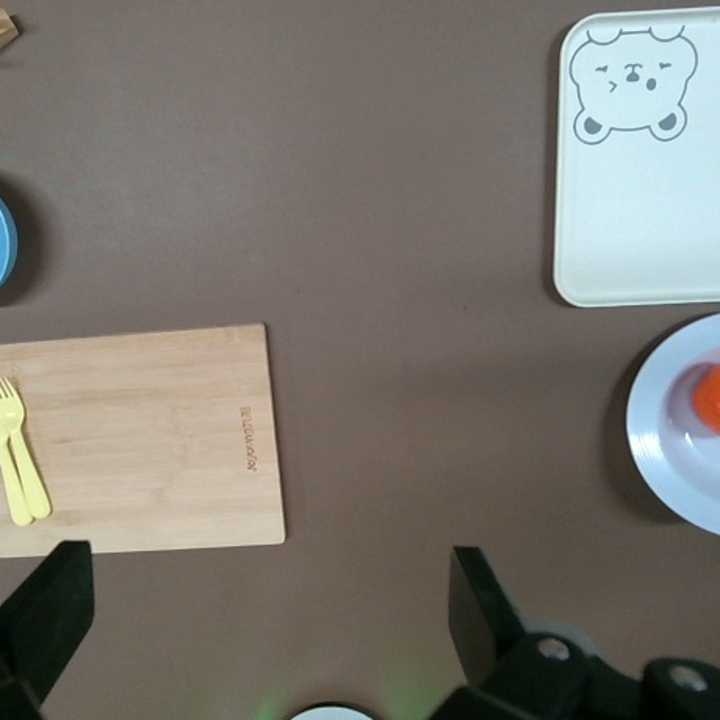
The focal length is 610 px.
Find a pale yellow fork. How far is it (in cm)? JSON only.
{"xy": [8, 399], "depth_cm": 62.5}
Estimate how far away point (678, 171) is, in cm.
57.4
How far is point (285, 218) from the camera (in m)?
0.60
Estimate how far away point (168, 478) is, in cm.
64.2
